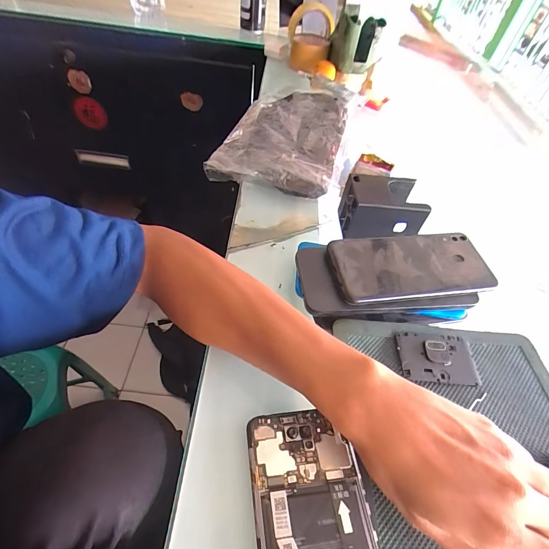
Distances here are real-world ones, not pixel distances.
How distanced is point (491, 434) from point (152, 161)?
1.080 metres

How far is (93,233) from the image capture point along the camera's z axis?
26.5 cm

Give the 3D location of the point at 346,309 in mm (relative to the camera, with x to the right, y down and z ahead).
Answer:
(63, 33, 283)

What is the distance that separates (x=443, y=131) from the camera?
2.790 feet

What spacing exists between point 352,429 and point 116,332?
1436 mm

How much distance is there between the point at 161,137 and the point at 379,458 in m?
1.018

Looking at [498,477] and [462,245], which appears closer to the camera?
[498,477]

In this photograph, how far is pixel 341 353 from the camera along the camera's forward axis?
21.5 cm

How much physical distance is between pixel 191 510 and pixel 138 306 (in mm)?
1304

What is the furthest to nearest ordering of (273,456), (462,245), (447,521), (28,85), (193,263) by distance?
(28,85), (462,245), (193,263), (273,456), (447,521)

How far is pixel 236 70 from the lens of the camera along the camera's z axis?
88.9cm

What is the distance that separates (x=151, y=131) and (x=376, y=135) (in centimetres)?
65.3

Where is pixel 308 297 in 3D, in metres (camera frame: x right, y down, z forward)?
(0.030, 0.023, 0.290)

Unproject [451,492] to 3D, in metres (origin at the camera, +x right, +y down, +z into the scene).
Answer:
(0.095, 0.117, 0.167)

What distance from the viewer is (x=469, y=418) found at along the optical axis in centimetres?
19.3

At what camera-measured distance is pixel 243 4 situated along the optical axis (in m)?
0.846

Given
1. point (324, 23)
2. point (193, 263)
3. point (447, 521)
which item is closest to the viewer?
point (447, 521)

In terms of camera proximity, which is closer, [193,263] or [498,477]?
[498,477]

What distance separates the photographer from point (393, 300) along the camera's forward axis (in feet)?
0.946

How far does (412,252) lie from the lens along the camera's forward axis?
320 millimetres

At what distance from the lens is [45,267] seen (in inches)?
9.60

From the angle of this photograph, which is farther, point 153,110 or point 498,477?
point 153,110

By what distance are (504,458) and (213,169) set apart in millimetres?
403
